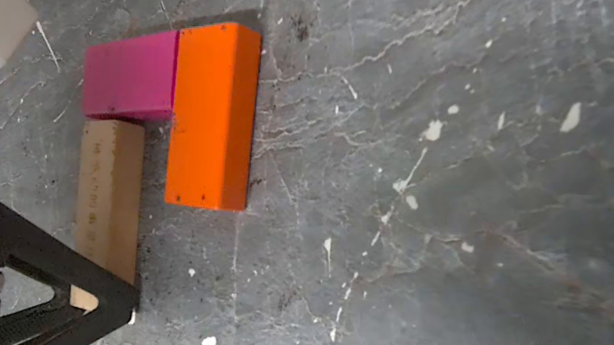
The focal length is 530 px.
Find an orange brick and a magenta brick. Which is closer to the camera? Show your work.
Orange brick: pixel (205, 164), depth ≈ 18.7 cm
Magenta brick: pixel (131, 68), depth ≈ 21.2 cm
Depths: 18.7 < 21.2
Closer to the camera: orange brick
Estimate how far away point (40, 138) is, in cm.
28.0
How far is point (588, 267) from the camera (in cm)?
13.0
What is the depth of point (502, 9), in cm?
14.4
